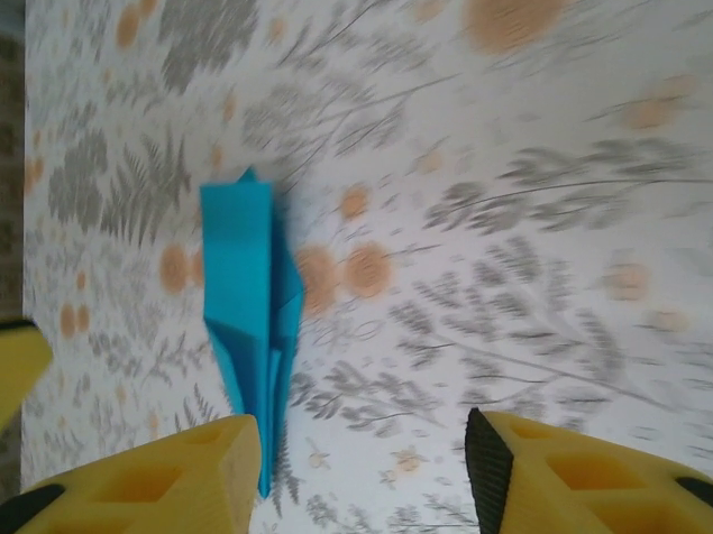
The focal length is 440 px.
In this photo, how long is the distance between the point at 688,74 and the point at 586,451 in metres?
0.15

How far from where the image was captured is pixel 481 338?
196 mm

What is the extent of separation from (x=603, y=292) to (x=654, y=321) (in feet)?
0.06

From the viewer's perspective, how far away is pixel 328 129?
25.2 centimetres

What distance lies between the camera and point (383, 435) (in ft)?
0.74

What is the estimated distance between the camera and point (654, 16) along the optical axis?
158 mm

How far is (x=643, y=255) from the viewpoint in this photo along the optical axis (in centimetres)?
15.9

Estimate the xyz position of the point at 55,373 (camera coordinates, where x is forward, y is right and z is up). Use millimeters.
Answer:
(493, -340, -120)

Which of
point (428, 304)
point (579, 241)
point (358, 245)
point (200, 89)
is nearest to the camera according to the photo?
point (579, 241)

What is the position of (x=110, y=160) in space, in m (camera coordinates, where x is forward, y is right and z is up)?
(0.418, -0.236, 0.102)

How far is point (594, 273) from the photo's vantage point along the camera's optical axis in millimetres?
169

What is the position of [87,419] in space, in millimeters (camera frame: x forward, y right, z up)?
(442, -273, -154)

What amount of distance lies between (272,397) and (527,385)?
146mm

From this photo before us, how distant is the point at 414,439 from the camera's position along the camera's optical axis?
21.5 cm

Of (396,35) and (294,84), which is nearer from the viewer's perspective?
(396,35)

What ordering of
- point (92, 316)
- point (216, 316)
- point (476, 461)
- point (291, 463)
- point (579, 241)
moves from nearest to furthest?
1. point (476, 461)
2. point (579, 241)
3. point (291, 463)
4. point (216, 316)
5. point (92, 316)

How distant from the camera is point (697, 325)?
149 millimetres

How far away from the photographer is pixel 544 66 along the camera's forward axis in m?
0.18

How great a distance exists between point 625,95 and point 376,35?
0.13 m

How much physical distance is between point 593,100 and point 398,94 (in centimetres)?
9.3

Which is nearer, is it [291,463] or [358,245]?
[358,245]

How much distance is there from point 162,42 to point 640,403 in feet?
1.36

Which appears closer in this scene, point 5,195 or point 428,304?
point 428,304
